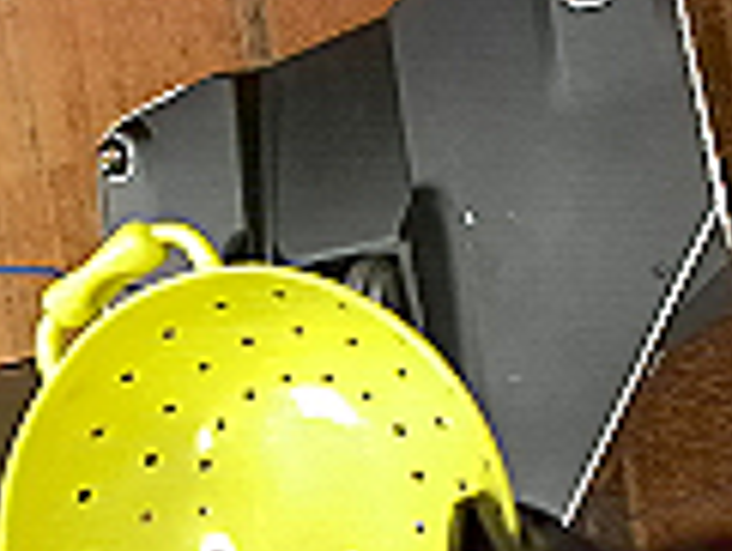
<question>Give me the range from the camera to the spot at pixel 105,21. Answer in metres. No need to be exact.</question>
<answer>1.04</answer>
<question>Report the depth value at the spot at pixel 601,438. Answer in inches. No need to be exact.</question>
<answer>14</answer>
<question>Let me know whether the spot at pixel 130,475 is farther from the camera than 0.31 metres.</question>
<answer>Nope.</answer>
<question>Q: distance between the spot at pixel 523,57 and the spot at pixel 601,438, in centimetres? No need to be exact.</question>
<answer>29</answer>
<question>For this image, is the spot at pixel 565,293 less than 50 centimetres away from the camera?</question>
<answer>Yep.</answer>
